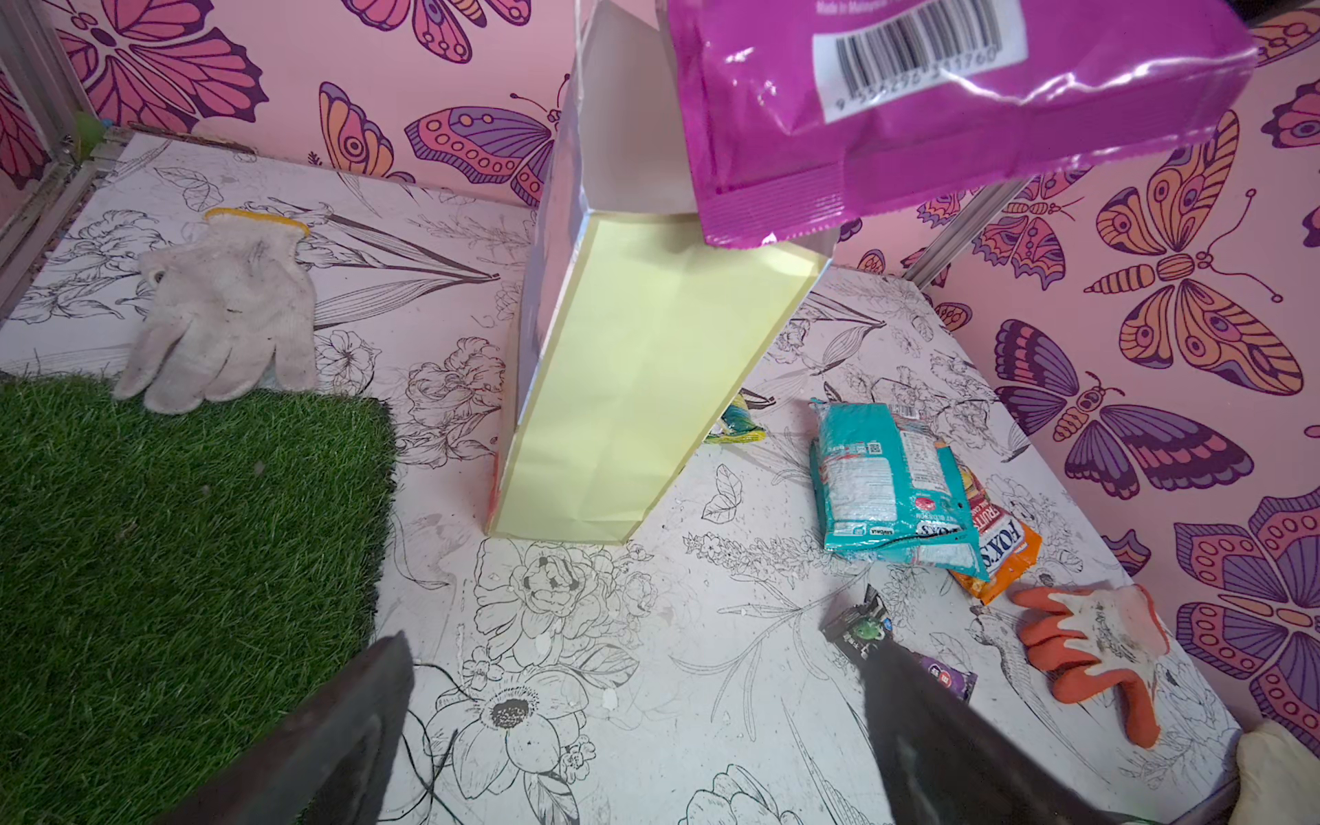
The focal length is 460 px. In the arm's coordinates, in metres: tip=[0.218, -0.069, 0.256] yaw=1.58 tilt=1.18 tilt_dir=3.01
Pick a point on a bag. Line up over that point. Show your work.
Bag: at (643, 372)
Spot straight below the gripper: (491, 766)
Gap right in the picture: about 0.024 m
Gap up in the picture: about 0.127 m
Picture right, in the arm's axes = (cos(yaw), sin(yaw)) = (cos(1.58), sin(1.58)) = (-0.009, 1.000)
Picture up, in the arm's axes = (-sin(yaw), cos(yaw)) = (-1.000, -0.009)
Move = gap right * picture right + gap up * picture up = 0.024 * (-0.009, 1.000) + 0.127 * (-1.000, -0.009) = (-0.127, 0.023) m
Goal = tip + move = (0.218, -0.069) + (-0.127, 0.023) = (0.091, -0.046) m
Distance to move = sqrt((-0.127)^2 + 0.023^2) = 0.129 m
Lined up already (within 0.02 m)? 0.129 >= 0.02, so no
